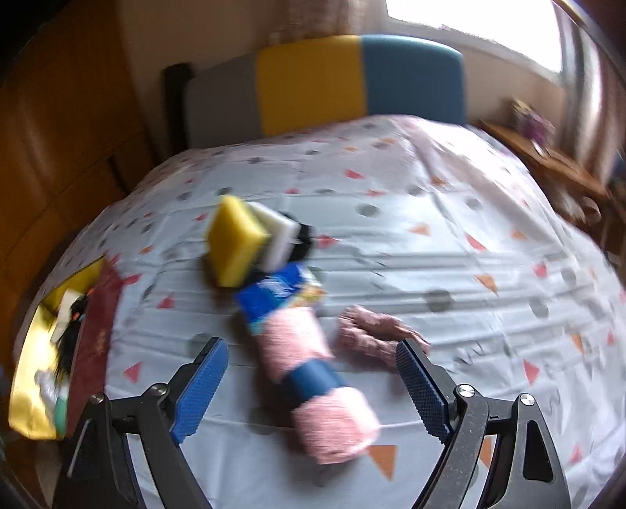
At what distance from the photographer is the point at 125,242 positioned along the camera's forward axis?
0.377 meters

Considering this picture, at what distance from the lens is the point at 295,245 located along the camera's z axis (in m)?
0.254

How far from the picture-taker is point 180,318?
23.5 cm

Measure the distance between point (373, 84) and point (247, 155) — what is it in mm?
494

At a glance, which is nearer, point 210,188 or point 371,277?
point 371,277

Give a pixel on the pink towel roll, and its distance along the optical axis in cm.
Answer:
(313,376), 15.2 cm

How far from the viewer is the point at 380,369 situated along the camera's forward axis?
18.2 cm

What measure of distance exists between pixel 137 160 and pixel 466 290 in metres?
1.546

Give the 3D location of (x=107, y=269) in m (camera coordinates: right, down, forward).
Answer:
(-0.293, -0.006, 0.253)

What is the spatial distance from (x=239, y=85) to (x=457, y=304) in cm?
96.0

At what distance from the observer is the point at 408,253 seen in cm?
26.2

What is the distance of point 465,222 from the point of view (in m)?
0.282

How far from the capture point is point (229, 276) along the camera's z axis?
9.39 inches

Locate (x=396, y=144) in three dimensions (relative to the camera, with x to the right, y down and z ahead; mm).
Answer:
(177, -267, 426)

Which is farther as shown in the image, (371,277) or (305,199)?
(305,199)

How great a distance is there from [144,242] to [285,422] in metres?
0.381

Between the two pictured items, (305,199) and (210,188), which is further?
(210,188)

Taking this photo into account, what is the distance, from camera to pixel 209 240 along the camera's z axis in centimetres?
27.7
